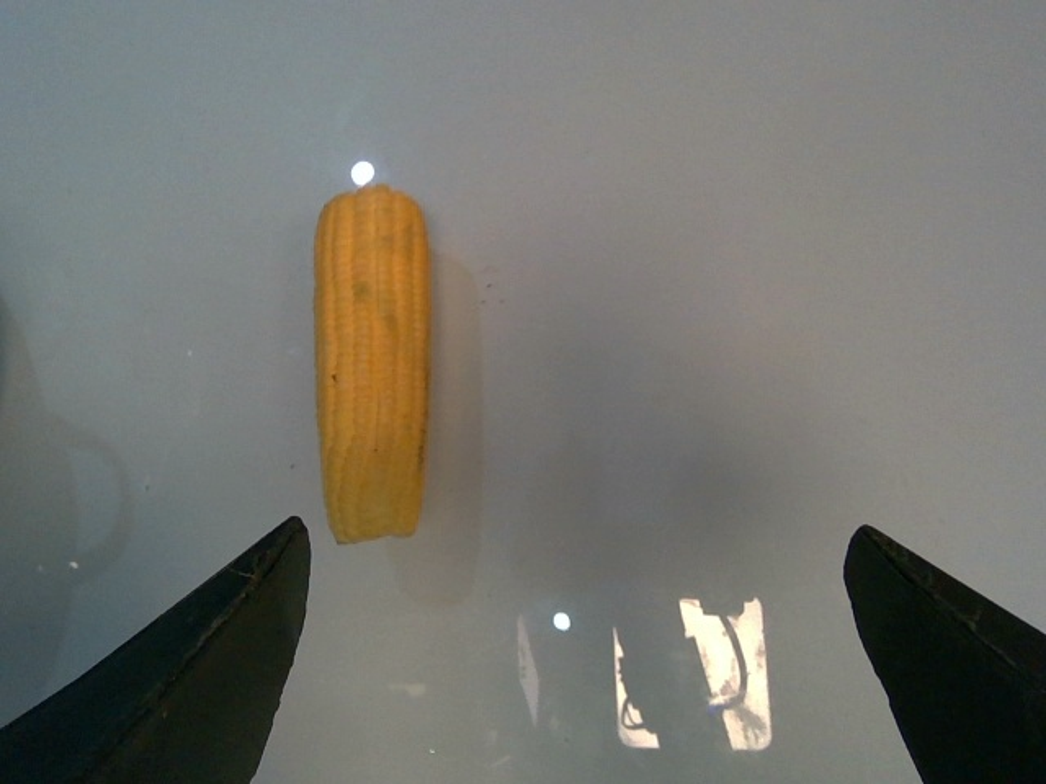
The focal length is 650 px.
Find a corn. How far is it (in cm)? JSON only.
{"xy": [371, 245], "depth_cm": 27.8}
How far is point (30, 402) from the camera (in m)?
0.346
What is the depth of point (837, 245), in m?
0.302
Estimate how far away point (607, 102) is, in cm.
33.2
